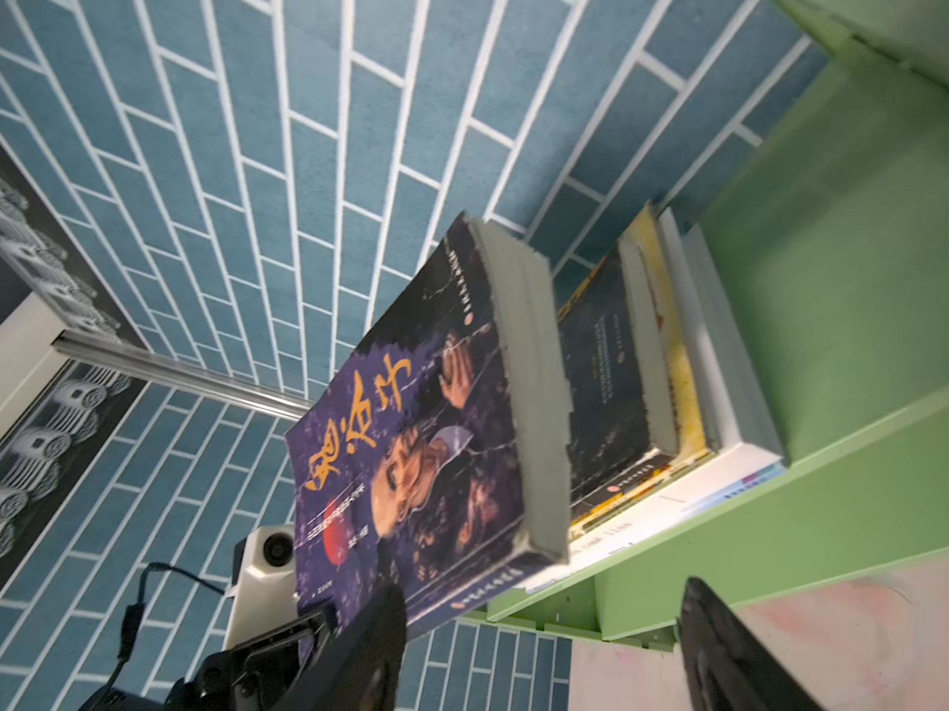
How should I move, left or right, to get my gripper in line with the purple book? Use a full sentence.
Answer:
For alignment with the purple book, the direction of travel is left.
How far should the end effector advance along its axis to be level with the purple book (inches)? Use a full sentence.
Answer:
For the fingertips to be even with the purple book, the arm must advance 3.2 inches.
